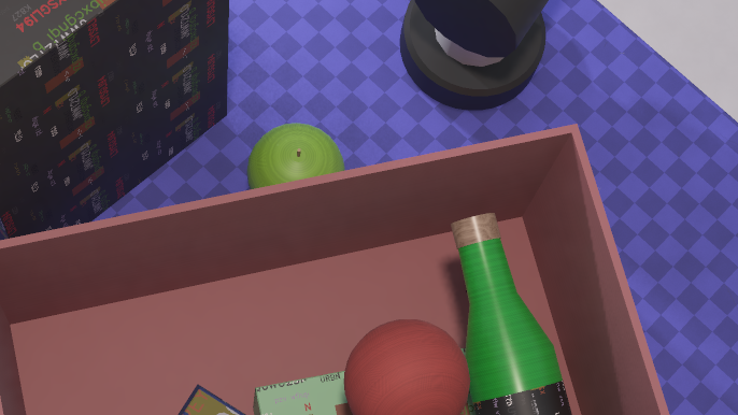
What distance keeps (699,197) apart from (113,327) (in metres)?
0.458

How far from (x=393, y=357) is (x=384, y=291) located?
0.214 meters

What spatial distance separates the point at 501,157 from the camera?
99.4 cm

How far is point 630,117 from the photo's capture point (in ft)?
3.868

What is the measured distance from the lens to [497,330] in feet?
3.123

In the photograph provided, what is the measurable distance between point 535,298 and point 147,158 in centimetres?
30.5

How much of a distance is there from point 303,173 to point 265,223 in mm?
79

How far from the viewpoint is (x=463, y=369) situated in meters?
0.912

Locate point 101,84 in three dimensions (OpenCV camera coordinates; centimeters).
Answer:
(-16.5, -7.6, 92.1)

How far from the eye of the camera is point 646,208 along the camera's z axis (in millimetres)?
1154

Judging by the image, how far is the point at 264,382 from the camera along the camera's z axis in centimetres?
107.6

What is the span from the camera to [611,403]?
1.016m

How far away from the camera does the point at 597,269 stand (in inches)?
38.86

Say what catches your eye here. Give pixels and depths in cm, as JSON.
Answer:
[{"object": "box", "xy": [75, 79], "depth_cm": 88.6}, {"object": "bottle", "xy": [513, 372], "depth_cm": 94.2}]

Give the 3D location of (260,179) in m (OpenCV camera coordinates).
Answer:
(-0.078, -0.021, 1.074)
